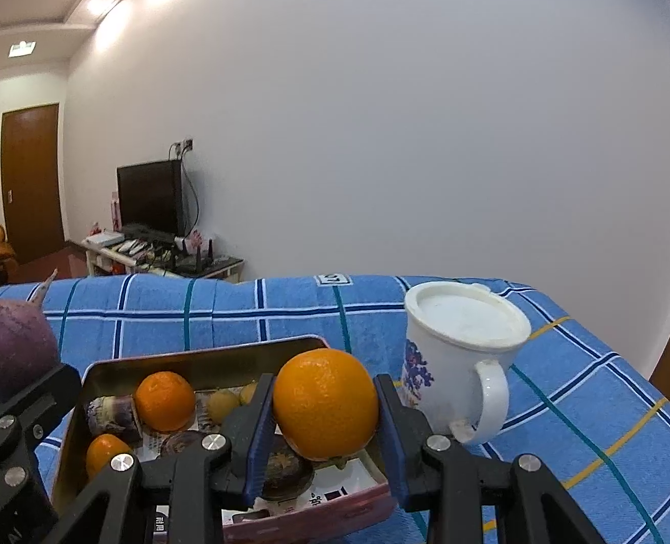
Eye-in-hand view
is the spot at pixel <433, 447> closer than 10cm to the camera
yes
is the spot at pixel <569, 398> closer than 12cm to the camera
no
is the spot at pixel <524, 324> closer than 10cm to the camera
no
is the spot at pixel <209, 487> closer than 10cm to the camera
yes
